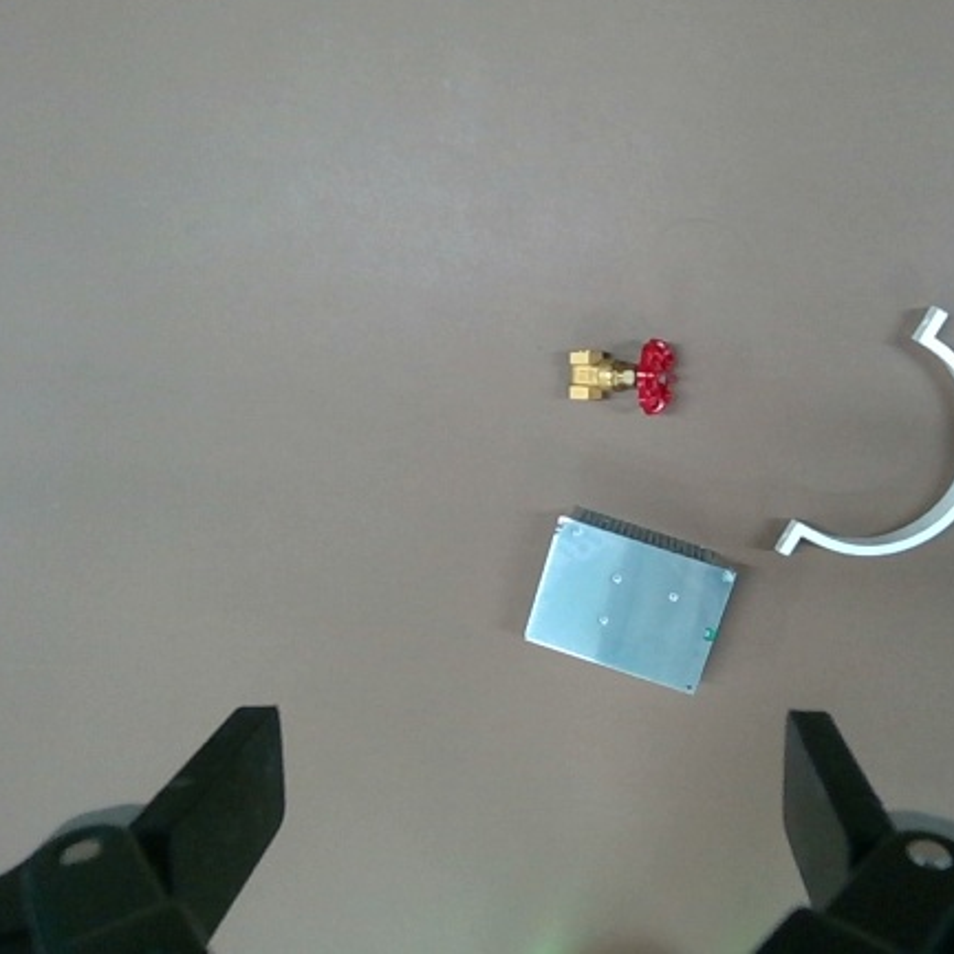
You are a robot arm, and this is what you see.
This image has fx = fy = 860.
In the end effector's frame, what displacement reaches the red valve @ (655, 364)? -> right by 5.6 centimeters, up by 7.3 centimeters, forward by 41.9 centimeters
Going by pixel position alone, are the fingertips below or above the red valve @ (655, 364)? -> below
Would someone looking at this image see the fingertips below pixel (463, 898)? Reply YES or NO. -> NO
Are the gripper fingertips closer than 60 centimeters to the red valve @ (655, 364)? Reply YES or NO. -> YES
